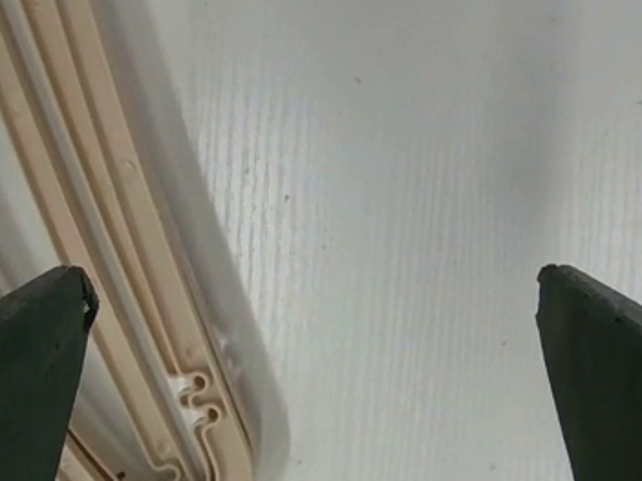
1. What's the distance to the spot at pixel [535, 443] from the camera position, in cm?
33.1
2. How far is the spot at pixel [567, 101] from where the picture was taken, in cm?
30.5
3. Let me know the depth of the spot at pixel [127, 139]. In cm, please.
33.8
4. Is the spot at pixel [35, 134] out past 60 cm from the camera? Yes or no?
no
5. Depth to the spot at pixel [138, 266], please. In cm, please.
34.7
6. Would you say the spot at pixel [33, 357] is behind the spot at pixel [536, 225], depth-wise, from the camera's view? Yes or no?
no
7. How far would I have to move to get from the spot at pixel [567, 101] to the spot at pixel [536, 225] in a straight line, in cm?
5.0
